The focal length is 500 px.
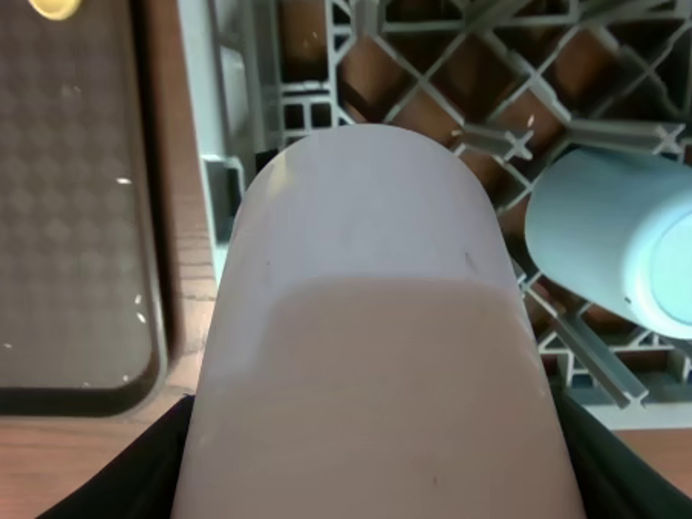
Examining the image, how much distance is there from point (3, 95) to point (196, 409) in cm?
27.1

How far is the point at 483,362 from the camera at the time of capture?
0.231 feet

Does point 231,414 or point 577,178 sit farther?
point 577,178

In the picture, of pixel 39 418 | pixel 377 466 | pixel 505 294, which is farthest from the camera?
pixel 39 418

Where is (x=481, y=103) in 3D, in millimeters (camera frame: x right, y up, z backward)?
(70, 81, -253)

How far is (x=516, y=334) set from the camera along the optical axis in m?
0.078

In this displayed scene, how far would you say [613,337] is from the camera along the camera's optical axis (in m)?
0.280

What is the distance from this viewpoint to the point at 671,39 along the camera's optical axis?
228mm

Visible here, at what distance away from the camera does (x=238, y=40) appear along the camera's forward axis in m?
0.193

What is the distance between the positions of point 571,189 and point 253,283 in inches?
7.05

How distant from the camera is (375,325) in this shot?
71 millimetres

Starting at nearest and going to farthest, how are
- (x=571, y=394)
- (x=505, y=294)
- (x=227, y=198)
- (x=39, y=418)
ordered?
1. (x=505, y=294)
2. (x=227, y=198)
3. (x=571, y=394)
4. (x=39, y=418)

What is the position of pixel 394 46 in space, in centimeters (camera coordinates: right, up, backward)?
(2.4, 10.4, -24.1)

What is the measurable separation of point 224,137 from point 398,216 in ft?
0.358

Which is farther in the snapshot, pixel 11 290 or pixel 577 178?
pixel 11 290

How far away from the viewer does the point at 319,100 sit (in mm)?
245

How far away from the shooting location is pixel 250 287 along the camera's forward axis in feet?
0.270

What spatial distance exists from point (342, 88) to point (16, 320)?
23.9 centimetres

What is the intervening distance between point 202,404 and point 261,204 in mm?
42

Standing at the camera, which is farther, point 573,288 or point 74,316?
point 74,316

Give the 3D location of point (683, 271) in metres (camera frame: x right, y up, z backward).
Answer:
(0.116, -0.004, -0.166)

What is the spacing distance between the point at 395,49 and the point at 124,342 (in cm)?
23.0

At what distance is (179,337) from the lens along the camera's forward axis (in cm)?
30.4
